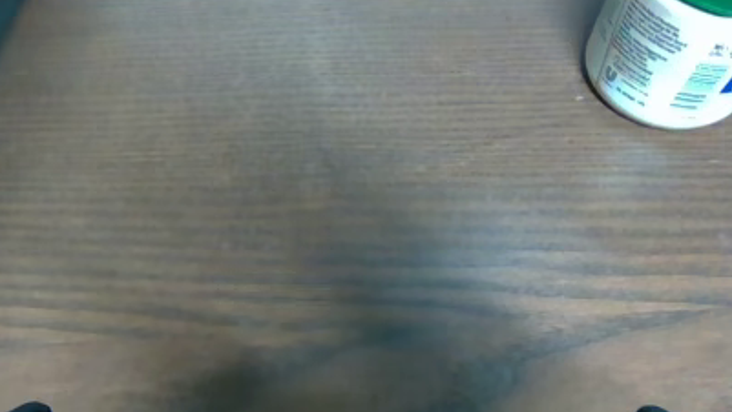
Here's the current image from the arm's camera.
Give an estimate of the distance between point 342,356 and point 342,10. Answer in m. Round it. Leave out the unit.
0.17
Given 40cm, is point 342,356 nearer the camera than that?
Yep.
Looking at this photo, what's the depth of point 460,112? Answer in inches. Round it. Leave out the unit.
10
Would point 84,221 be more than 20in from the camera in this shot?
Nope.
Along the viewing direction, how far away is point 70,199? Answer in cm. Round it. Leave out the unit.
23
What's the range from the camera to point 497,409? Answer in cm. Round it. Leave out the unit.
20
